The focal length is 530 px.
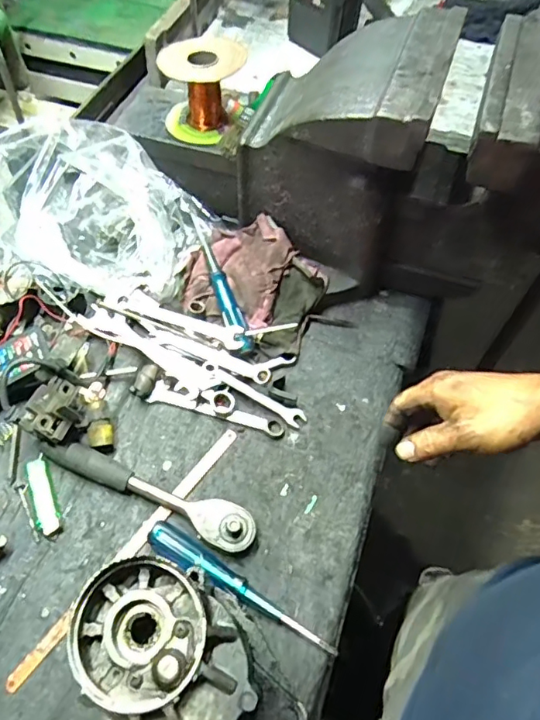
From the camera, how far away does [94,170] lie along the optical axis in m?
0.645

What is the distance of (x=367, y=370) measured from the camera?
63.5 centimetres

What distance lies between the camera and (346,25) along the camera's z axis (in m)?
0.860

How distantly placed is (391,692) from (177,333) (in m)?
0.427

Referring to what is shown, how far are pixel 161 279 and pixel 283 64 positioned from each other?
23.05 inches

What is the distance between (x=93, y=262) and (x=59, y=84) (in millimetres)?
811

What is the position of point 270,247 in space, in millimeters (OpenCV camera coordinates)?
(-1, -135, 631)

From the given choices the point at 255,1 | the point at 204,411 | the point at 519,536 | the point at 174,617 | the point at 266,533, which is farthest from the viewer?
the point at 519,536

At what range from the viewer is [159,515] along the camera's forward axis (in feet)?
1.751

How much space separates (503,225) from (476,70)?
490 mm

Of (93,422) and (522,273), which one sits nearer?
(93,422)

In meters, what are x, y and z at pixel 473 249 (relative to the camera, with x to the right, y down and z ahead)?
(0.224, -0.123, 0.606)

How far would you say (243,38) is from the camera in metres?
0.961

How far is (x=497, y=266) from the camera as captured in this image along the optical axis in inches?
24.48

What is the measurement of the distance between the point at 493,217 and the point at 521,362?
4.037 feet

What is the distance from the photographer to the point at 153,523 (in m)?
0.525

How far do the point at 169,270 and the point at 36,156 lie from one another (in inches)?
8.55

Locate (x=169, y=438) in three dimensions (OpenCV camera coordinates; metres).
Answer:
(-0.113, 0.087, 0.581)

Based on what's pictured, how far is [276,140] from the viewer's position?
0.543 m

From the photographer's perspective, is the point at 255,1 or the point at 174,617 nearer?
the point at 174,617

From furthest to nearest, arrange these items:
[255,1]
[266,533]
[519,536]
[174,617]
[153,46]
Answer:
[519,536], [255,1], [153,46], [266,533], [174,617]

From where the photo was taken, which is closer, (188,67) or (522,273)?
(188,67)

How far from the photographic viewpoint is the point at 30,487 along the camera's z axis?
530 millimetres
